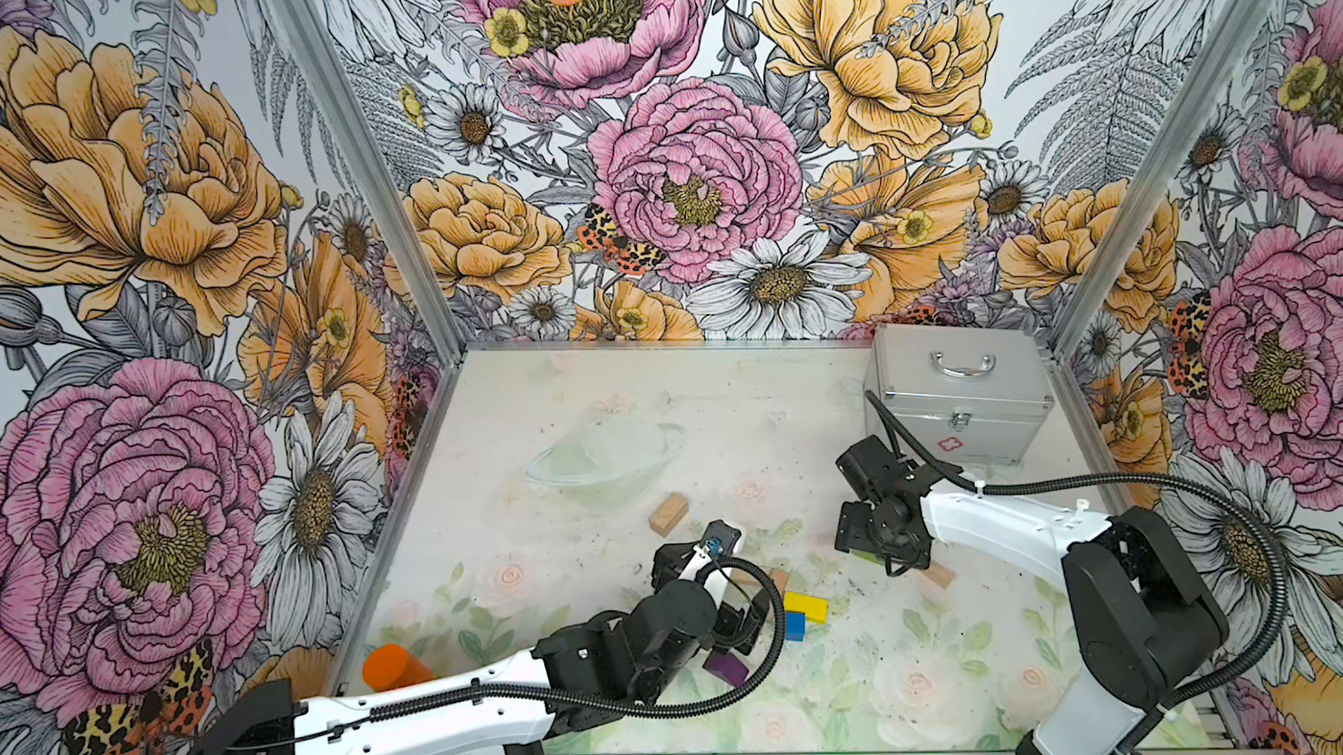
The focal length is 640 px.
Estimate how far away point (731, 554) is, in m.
0.657
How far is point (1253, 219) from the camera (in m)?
0.829
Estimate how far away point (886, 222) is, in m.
1.078
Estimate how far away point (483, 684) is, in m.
0.516
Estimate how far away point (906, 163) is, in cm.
99.4
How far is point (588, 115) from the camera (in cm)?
93.7
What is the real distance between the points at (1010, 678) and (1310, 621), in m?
0.342
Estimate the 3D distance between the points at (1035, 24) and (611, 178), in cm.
63.1
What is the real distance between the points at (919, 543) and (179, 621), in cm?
83.1
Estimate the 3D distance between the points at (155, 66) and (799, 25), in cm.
71.2
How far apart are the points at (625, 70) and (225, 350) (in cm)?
60.6
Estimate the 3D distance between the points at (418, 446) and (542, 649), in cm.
72.4
